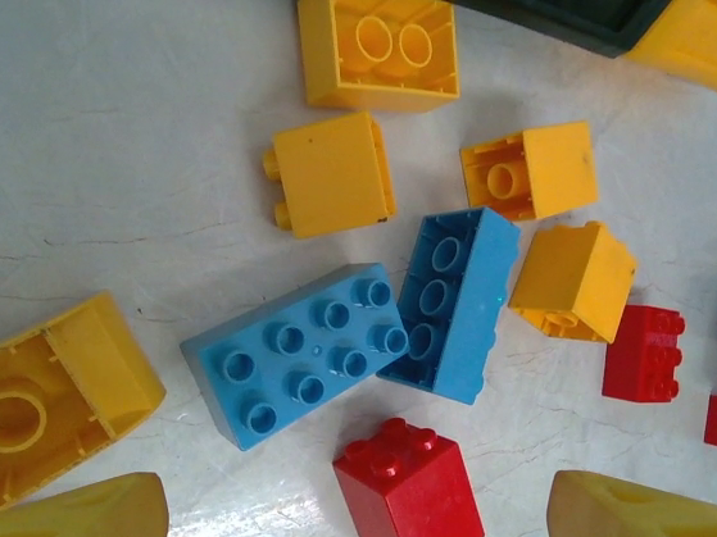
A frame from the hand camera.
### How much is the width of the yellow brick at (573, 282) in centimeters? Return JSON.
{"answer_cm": 4.4}

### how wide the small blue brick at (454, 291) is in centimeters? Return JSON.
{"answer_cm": 3.6}

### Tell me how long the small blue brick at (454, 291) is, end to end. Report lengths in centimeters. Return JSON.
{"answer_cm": 6.3}

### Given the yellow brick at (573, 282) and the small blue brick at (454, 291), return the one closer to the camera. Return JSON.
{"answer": "small blue brick"}

